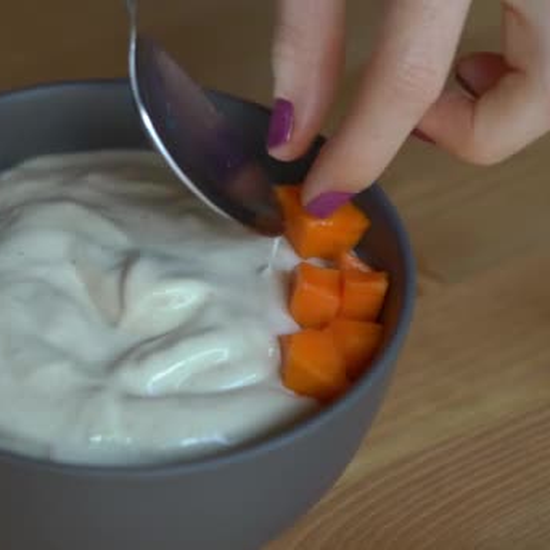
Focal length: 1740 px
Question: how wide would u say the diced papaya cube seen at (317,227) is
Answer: 1.7 cm

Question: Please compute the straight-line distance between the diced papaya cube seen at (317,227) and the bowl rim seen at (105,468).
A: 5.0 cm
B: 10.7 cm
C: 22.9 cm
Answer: B

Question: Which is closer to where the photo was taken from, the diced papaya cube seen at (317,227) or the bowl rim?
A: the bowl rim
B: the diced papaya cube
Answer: A

